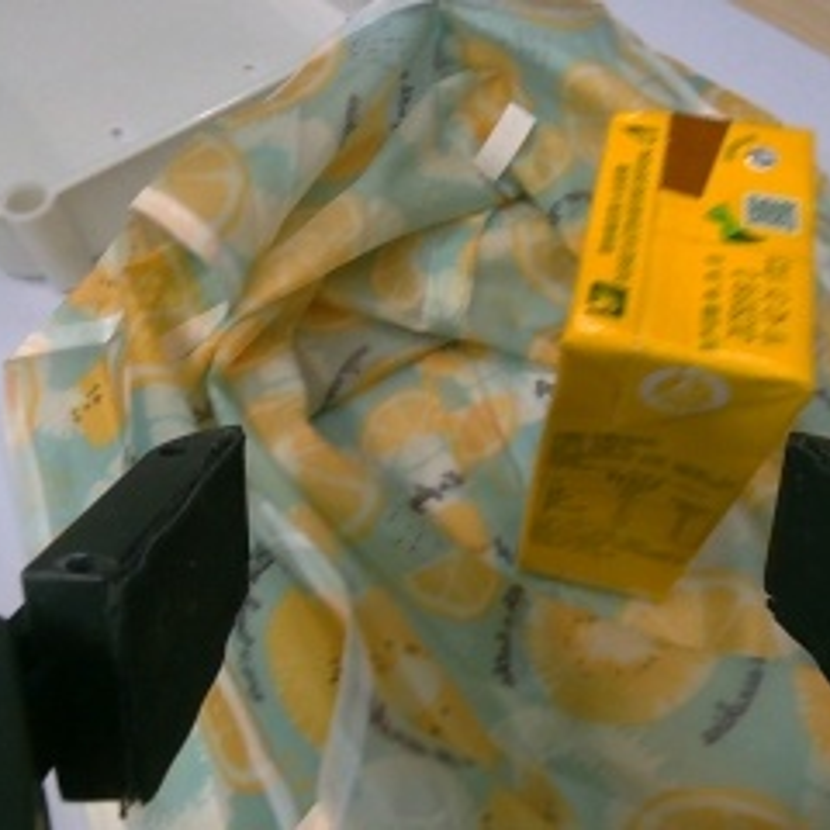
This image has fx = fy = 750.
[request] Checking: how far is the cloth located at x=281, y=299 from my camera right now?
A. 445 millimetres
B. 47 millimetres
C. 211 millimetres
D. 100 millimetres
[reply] C.
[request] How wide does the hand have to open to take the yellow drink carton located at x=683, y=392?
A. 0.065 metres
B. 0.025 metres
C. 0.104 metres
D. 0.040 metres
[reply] D.
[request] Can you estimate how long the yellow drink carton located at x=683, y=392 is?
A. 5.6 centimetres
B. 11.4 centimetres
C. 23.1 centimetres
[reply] B.
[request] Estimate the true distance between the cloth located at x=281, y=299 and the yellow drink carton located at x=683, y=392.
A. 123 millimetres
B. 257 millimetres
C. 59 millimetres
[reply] A.
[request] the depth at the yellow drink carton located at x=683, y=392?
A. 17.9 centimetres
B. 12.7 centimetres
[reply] B.
